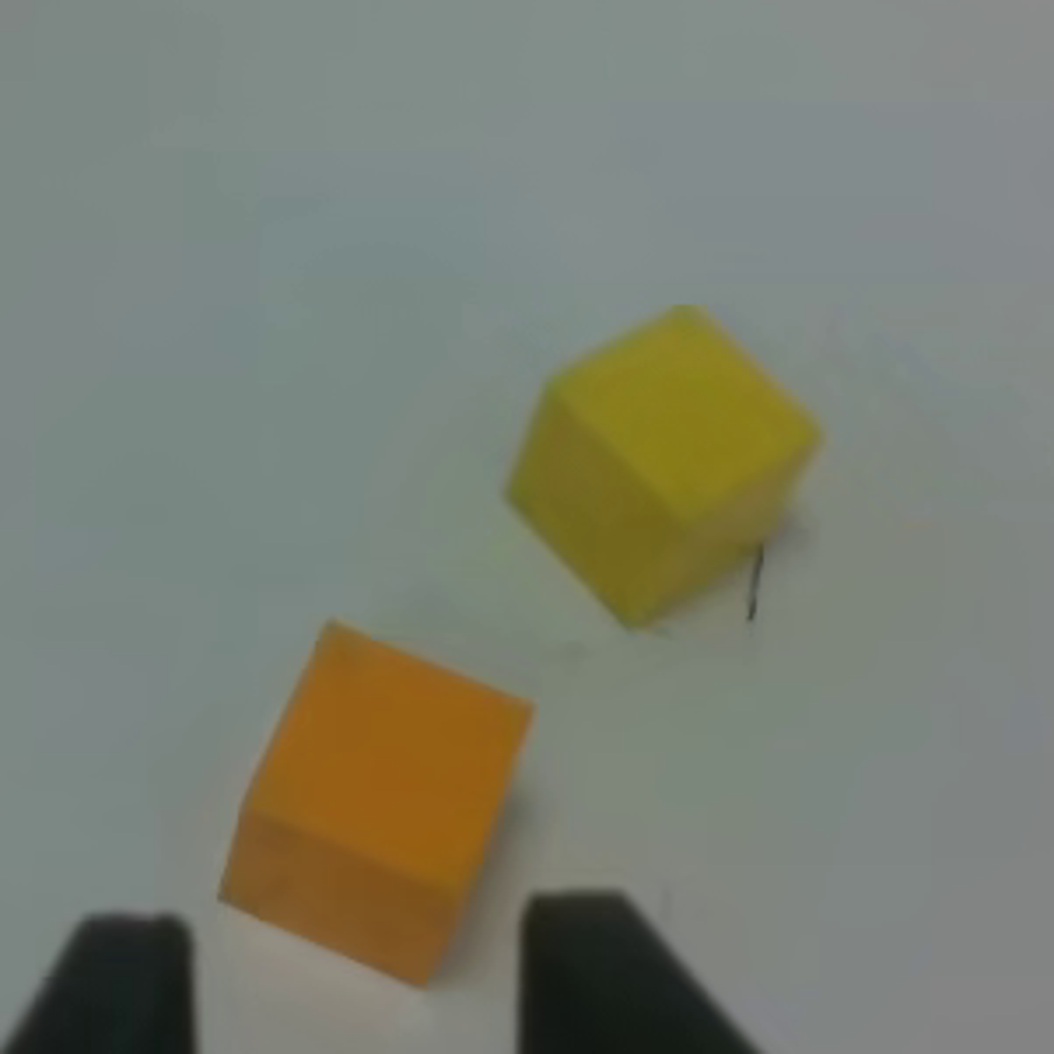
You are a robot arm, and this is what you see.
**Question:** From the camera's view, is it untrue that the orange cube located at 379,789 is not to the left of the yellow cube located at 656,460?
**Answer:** Yes.

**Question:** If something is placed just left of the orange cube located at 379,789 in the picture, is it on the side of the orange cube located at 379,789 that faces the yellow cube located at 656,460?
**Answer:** No.

